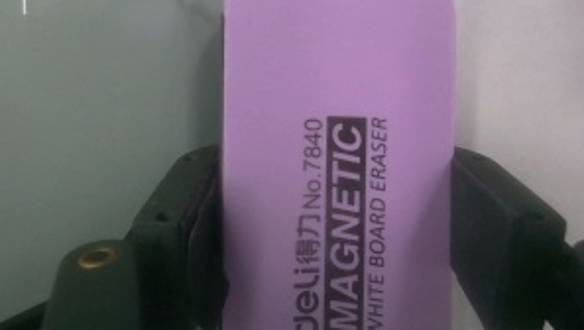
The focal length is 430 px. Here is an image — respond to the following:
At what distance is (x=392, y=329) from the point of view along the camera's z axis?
8.1 centimetres

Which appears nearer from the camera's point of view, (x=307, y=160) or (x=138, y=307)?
(x=138, y=307)

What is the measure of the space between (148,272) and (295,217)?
0.03 meters

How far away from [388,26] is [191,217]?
2.02 inches

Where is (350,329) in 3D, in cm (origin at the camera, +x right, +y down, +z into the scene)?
(1.1, 3.0, 7.9)

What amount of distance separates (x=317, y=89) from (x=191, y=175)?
29 millimetres

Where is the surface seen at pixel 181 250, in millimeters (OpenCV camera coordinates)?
(-17, 13, 64)

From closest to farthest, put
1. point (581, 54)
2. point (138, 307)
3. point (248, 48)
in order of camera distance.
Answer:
point (138, 307)
point (248, 48)
point (581, 54)

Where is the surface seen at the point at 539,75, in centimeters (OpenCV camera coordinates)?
(8.5, -3.1, 14.6)

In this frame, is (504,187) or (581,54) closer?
(504,187)

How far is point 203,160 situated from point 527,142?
0.11 meters

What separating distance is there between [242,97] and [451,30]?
44 millimetres

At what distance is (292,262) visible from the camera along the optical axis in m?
0.08

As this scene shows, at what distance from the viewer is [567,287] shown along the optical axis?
0.06m

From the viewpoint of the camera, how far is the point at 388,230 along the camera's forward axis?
3.19 inches

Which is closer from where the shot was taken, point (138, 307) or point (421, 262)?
point (138, 307)

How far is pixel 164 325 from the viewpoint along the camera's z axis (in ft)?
0.22

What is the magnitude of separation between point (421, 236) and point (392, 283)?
1.1 centimetres

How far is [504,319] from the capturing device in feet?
0.23

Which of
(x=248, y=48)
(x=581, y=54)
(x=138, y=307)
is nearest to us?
(x=138, y=307)

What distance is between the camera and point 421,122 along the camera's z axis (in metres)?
0.08

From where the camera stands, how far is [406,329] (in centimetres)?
8.1

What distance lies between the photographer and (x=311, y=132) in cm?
7.8
